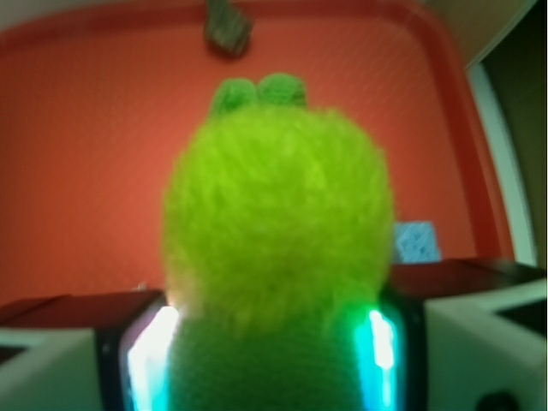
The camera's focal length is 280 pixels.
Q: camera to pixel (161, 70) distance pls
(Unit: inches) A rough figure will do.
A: The camera is 8 inches from pixel (161, 70).
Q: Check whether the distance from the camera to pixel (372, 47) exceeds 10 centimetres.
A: Yes
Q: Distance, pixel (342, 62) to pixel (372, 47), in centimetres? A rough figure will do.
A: It comes to 3 centimetres.
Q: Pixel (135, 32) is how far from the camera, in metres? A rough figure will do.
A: That's 0.22 metres.
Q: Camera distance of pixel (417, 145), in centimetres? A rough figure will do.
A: Its depth is about 20 centimetres.
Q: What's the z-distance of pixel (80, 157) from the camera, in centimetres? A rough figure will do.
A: Around 20 centimetres.
